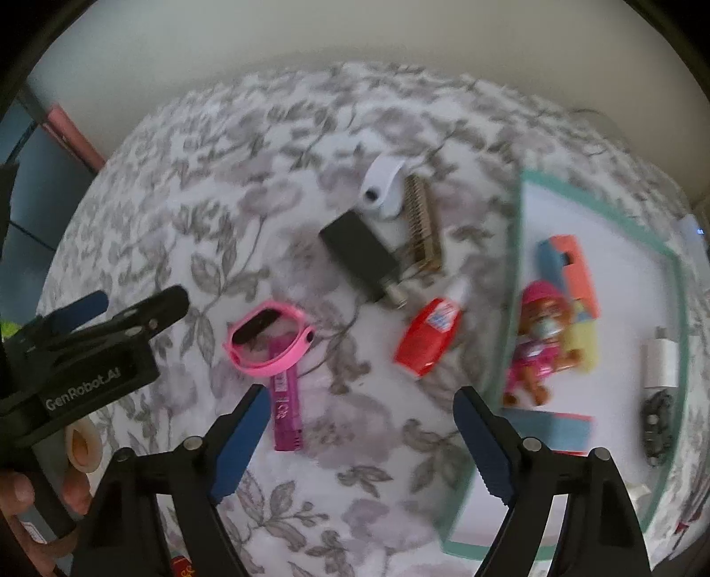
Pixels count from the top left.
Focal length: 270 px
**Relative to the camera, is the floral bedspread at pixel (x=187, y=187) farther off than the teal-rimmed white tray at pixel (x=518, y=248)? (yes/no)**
yes

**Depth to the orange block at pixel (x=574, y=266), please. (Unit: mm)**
157 mm

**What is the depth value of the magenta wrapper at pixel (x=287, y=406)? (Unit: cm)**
17.0 cm

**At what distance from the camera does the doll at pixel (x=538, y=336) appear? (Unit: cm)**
14.3 cm

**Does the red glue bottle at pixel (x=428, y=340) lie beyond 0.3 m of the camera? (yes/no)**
no

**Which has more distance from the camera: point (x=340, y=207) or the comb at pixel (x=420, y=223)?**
point (x=340, y=207)

